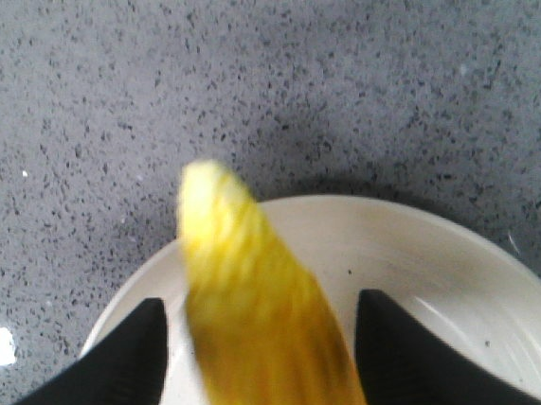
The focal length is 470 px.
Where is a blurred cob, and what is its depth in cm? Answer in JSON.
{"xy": [263, 331], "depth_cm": 10.5}
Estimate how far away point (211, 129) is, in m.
0.192
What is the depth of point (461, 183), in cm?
17.9
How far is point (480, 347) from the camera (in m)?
0.172
